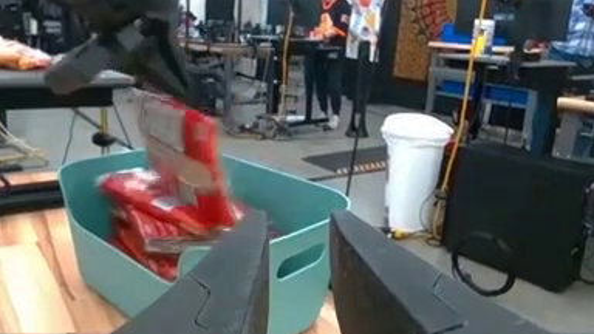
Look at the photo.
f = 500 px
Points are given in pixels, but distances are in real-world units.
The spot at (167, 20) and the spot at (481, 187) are 229 cm apart.
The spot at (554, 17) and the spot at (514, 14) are 20 cm apart.
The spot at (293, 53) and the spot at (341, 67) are 50 cm apart.
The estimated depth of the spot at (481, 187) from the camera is 248 cm.
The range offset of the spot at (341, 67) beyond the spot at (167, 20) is 448 cm.
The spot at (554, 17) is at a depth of 262 cm.
